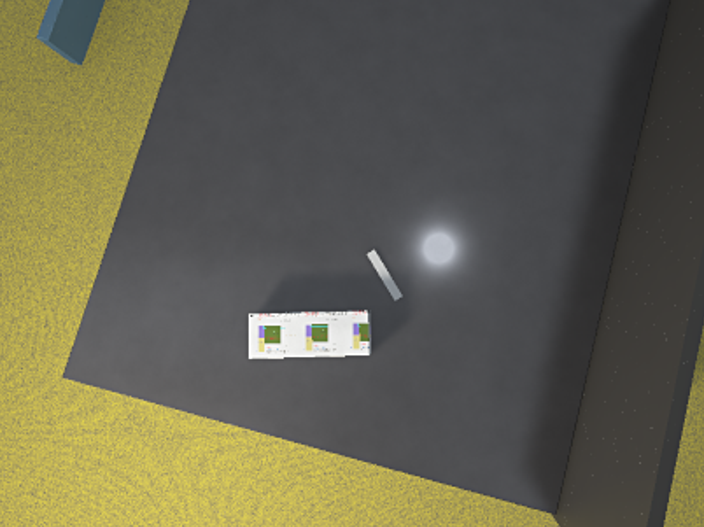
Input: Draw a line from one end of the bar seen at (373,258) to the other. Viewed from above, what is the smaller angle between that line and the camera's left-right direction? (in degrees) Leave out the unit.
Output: 59
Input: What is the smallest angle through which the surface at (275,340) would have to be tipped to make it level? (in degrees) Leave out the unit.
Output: 0
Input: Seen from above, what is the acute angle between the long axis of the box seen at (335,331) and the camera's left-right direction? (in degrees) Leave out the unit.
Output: 1
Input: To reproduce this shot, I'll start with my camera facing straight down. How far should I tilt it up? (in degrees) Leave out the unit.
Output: 7
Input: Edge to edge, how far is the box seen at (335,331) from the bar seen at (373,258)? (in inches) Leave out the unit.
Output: 1.9
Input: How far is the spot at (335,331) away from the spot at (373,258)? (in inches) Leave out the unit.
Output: 6.2
